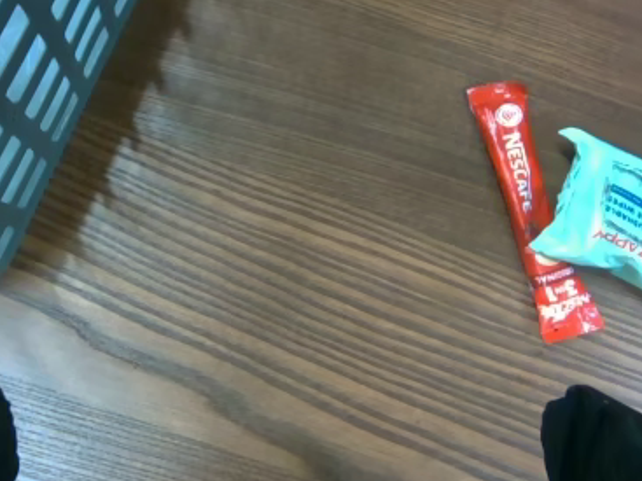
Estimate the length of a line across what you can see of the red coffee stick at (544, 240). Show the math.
Real span ≈ 15.4 cm
Edge pixels: (495, 82), (574, 336)
Span in the image = √((574 - 495)² + (336 - 82)²) = 266 px
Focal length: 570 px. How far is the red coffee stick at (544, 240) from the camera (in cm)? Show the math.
Distance = focal length × real span / span in the image = 570 × 15.4 / 266 = 33.0 cm
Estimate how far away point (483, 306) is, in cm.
32.6
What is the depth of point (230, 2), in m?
0.34
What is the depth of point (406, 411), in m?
0.32
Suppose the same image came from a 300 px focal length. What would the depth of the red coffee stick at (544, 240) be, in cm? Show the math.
Distance = focal length × real span / span in the image = 300 × 15.4 / 266 = 17.4 cm
